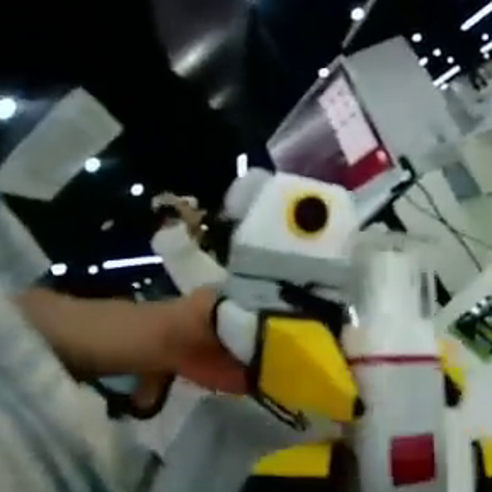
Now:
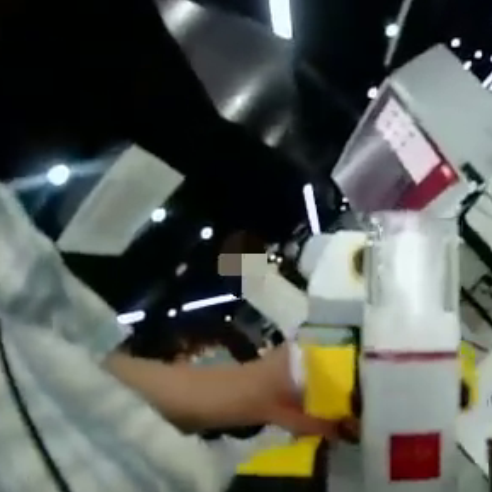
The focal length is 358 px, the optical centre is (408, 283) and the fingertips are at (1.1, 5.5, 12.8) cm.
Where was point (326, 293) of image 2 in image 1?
[256, 241]
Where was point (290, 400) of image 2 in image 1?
[201, 354]
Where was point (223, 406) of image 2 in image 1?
[118, 348]
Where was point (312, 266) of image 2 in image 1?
[242, 211]
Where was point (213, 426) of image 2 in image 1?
[107, 370]
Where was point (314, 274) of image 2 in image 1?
[243, 220]
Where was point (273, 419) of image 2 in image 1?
[178, 369]
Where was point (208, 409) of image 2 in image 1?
[102, 350]
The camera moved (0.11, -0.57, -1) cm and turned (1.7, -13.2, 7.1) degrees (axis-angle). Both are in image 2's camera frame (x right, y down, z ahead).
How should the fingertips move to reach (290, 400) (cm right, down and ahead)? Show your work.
Match in image 1: (201, 354)
Lens distortion: too large to triangulate
Estimated depth ≈ 24.9 cm
Right of the camera ≈ -8.9 cm
Down from the camera ≈ 8.9 cm
Offset = (right, down, depth) − fingertips = (-8.9, 8.9, 24.9) − (1.1, 5.5, 12.8) = (-10.0, 3.4, 12.1) cm
Would closing now pinch that exact spot? no
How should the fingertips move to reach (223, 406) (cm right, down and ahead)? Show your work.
Match in image 1: (118, 348)
Lens distortion: too large to triangulate
Estimated depth ≈ 26.0 cm
Right of the camera ≈ -15.6 cm
Down from the camera ≈ 10.4 cm
Offset = (right, down, depth) − fingertips = (-15.6, 10.4, 26.0) − (1.1, 5.5, 12.8) = (-16.7, 4.9, 13.2) cm
Would closing now pinch that exact spot? no
